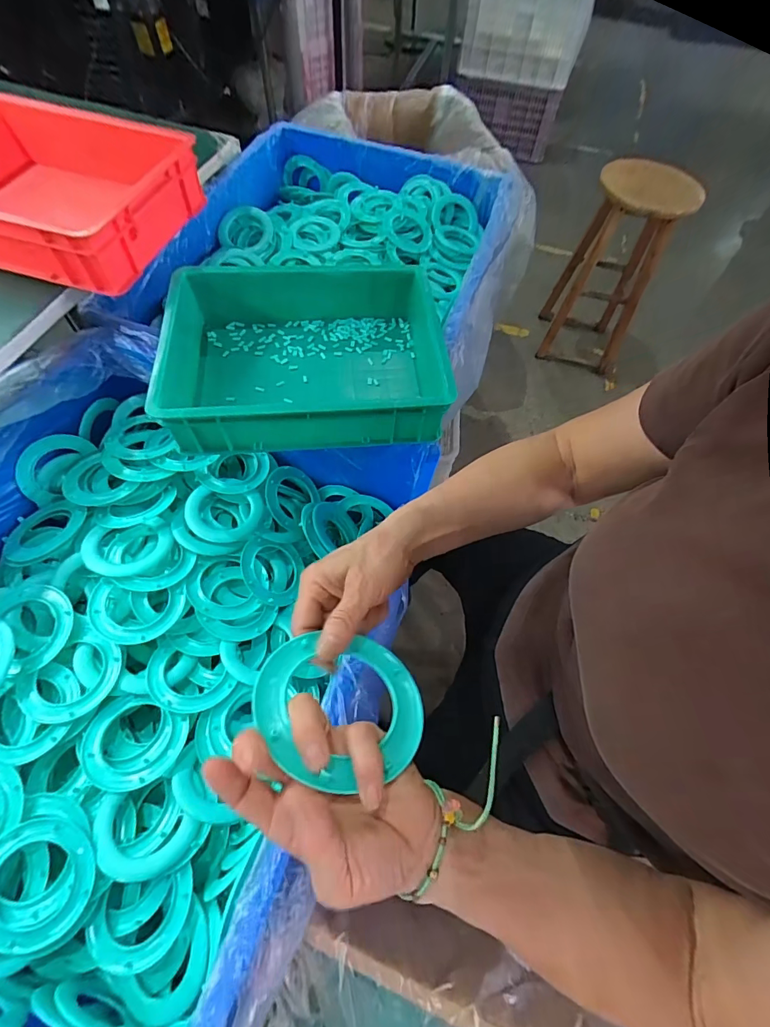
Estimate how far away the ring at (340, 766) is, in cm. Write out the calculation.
Endpoints: (251, 714), (424, 714)
Actual size ≈ 11.0 cm
Size in pixels = 424 - 251 = 173 px
Focal length ≈ 440 px
Distance from the camera = focal length * actual size / size in pixels = 440 * 11.0 / 173 = 28.0 cm
